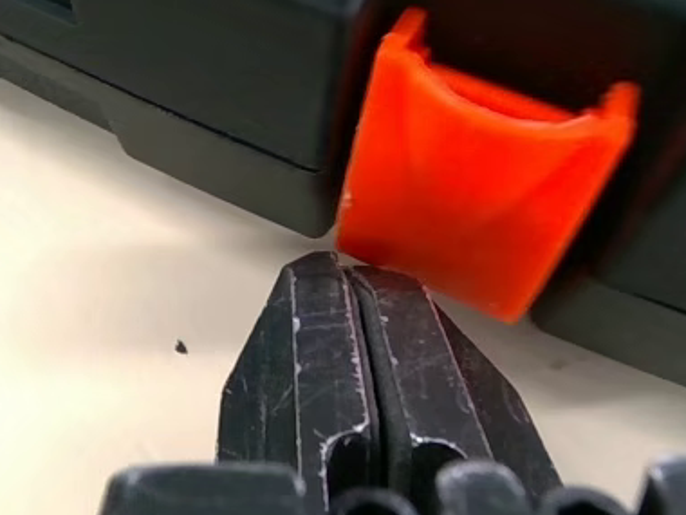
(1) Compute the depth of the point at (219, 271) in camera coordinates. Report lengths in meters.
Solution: Looks like 0.114 meters.
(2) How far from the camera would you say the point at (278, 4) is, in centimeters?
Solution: Close to 6.9 centimeters.
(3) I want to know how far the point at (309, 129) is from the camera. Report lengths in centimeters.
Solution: It's roughly 8.2 centimeters from the lens.
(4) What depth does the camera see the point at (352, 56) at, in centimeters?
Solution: 7.2 centimeters.
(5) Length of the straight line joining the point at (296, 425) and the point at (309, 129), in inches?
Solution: About 1.4 inches, straight-line.
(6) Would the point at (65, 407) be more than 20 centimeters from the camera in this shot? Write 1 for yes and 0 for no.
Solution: 0
